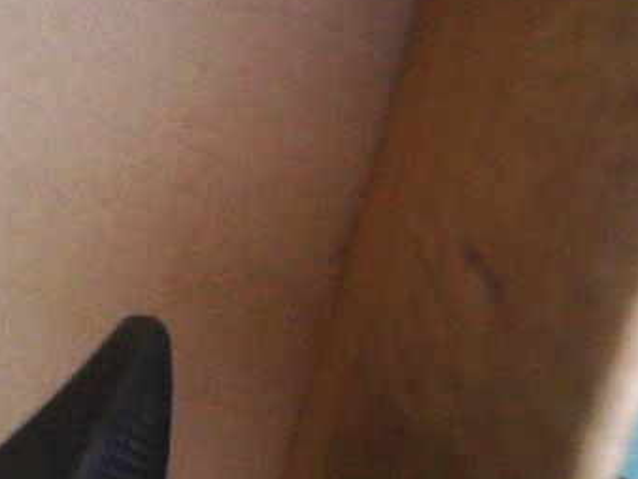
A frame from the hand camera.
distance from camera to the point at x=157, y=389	110 mm
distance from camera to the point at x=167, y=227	159 mm
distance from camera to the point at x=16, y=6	151 mm
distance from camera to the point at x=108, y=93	154 mm
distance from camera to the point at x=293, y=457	161 mm
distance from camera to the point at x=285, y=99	155 mm
